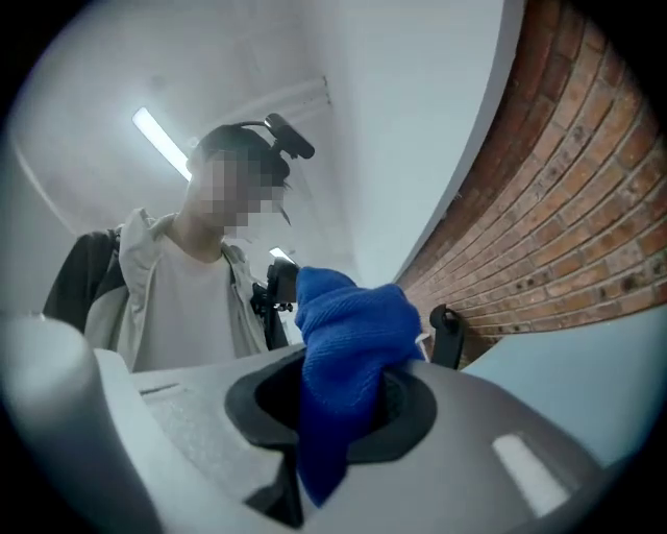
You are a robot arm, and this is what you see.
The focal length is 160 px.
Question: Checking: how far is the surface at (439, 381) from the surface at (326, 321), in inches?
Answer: 2.4 inches

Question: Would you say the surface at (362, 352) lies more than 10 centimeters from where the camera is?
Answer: no

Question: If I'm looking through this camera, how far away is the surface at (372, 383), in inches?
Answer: 2.7 inches

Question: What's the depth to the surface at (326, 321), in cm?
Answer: 8.1 centimeters

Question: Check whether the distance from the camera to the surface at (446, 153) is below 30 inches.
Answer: yes

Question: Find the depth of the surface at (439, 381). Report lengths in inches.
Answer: 2.1 inches

